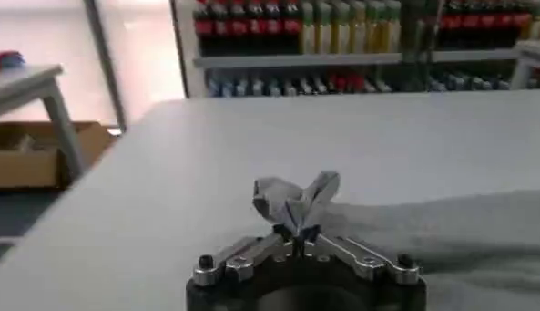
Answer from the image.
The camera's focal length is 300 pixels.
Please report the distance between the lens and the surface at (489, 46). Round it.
about 1.3 m

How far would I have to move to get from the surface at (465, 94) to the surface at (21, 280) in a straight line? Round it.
about 0.7 m

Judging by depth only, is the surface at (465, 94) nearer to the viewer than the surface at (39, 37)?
yes

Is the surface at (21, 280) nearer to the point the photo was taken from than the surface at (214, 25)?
yes

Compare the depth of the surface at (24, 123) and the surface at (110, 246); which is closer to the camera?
the surface at (110, 246)

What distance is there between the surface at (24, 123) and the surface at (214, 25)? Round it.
about 1.6 m

